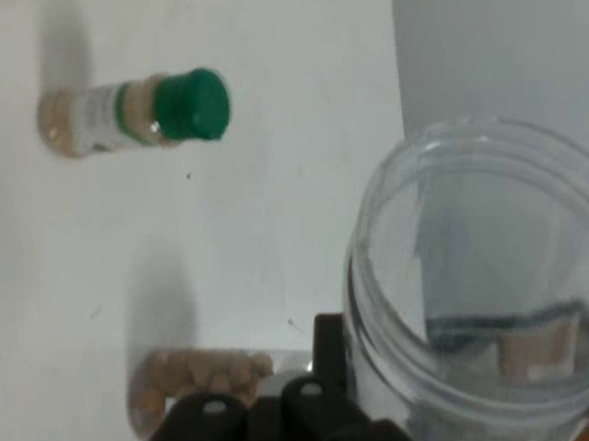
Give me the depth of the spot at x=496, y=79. Around 104.4 cm
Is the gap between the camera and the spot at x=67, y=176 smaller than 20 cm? No
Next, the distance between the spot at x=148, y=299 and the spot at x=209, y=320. Around 6.2 cm
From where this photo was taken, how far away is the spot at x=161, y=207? Around 52.3 cm
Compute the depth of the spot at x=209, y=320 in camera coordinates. Around 55.7 cm
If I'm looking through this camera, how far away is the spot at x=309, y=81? Around 68.7 cm
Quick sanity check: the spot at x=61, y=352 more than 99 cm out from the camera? No
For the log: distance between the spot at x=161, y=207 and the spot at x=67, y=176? Around 7.7 cm
